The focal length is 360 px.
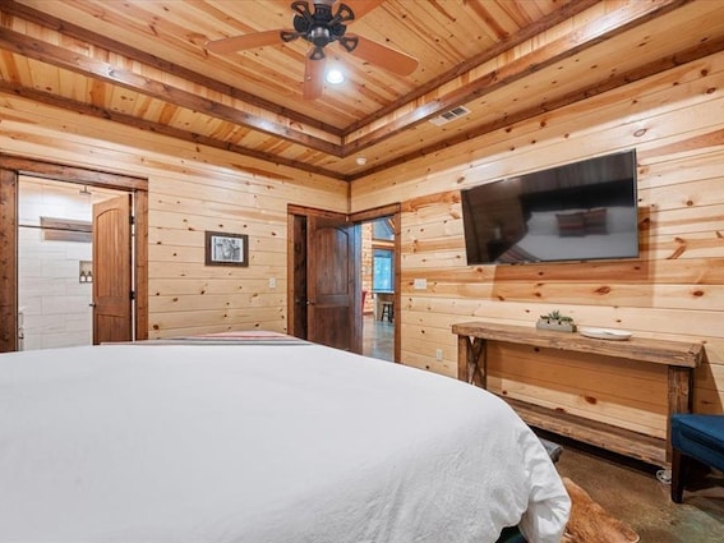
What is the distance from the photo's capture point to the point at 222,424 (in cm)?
90

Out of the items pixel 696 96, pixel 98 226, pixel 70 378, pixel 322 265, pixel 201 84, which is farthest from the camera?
pixel 322 265

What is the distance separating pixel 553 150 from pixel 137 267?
3.71 m

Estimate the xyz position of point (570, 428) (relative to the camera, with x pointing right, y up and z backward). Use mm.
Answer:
(1421, -1078, -2523)

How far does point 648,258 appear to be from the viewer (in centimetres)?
251

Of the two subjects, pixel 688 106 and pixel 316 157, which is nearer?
pixel 688 106

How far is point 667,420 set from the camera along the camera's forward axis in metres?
2.31

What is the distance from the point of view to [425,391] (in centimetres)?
121

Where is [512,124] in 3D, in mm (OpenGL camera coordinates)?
(1323, 1299, -3223)

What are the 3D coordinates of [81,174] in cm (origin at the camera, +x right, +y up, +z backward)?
(-232, 80, -282)

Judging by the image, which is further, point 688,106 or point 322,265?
point 322,265

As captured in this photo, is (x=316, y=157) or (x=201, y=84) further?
(x=316, y=157)

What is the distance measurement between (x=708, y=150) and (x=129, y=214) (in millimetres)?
4343

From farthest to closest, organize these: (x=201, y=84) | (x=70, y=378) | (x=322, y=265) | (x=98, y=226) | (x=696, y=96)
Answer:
(x=322, y=265) → (x=98, y=226) → (x=201, y=84) → (x=696, y=96) → (x=70, y=378)

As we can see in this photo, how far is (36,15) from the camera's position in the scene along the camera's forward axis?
6.94 ft

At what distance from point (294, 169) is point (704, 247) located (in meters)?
3.66

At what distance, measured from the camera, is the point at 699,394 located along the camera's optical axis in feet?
7.64

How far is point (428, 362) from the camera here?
12.5 feet

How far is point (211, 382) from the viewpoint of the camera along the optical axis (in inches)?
49.2

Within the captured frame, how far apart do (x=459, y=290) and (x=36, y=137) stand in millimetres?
3785

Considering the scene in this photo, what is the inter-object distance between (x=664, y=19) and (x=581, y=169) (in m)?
0.88

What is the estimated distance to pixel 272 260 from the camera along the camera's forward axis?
158 inches

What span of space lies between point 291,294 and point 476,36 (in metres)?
3.01
